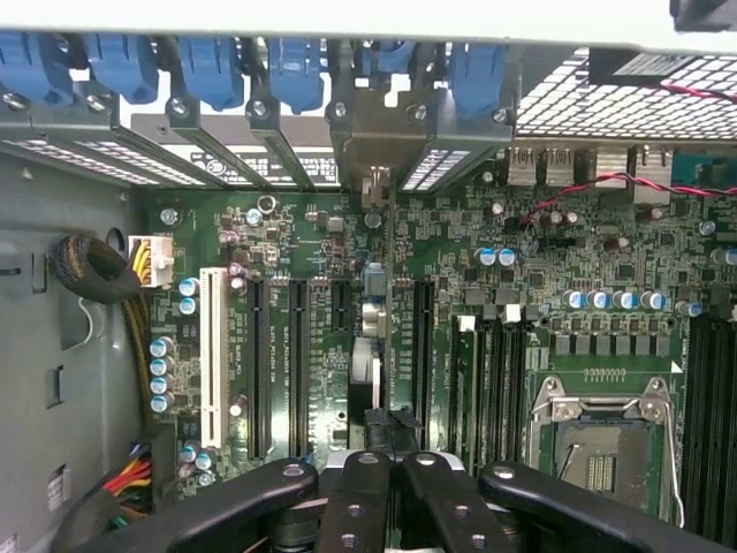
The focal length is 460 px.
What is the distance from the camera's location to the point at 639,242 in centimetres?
22.9

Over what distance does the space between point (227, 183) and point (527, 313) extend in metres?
0.15

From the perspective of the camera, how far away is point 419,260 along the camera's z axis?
0.23 m

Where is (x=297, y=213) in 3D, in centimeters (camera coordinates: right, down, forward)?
(-3.4, -3.3, 22.3)

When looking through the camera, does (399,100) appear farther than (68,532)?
No

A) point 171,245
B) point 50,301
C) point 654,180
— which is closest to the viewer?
point 50,301

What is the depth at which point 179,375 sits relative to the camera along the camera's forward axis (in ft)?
0.73

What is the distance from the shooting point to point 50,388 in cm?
16.4

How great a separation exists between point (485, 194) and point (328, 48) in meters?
0.14

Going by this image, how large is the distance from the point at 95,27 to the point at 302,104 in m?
0.05

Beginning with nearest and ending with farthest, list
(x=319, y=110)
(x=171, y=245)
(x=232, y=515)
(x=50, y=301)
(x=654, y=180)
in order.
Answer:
(x=232, y=515)
(x=319, y=110)
(x=50, y=301)
(x=654, y=180)
(x=171, y=245)

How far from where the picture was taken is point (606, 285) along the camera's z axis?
0.751 feet

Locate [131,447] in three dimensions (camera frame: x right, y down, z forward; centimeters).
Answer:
(-10.7, 7.5, 20.4)

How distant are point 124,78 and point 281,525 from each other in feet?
0.34

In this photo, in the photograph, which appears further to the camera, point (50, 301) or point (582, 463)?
point (582, 463)

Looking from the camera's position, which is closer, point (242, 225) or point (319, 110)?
point (319, 110)

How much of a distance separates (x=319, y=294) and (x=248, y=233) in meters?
0.05

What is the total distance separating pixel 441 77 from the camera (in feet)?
0.36

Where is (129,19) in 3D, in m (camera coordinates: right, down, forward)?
(-0.038, -0.042, 0.072)

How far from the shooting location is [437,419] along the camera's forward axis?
22.9cm

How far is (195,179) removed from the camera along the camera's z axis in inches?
7.64

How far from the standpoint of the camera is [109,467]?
0.656 ft

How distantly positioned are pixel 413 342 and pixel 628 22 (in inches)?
6.69
